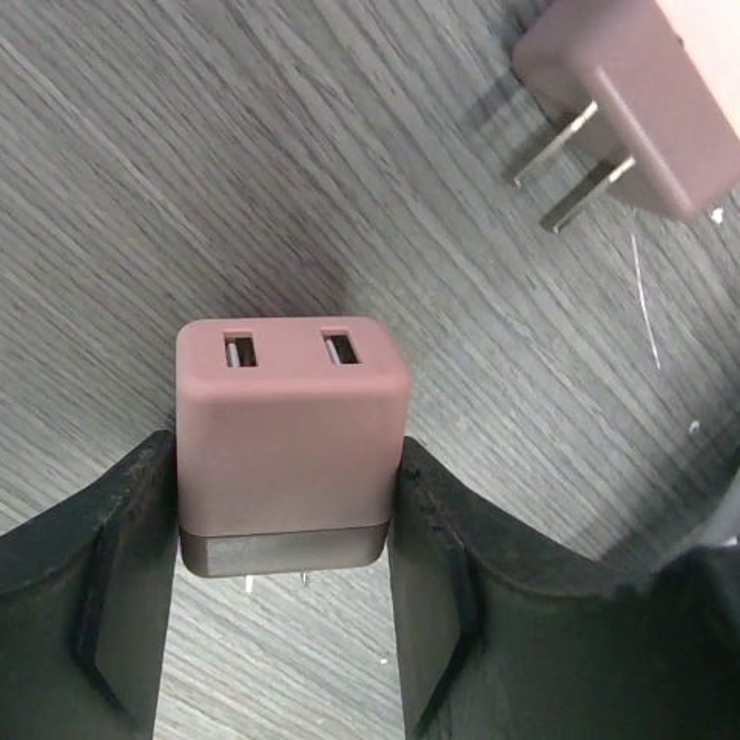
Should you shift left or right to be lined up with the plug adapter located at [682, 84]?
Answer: Right
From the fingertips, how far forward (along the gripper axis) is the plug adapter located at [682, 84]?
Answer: 0.8 in
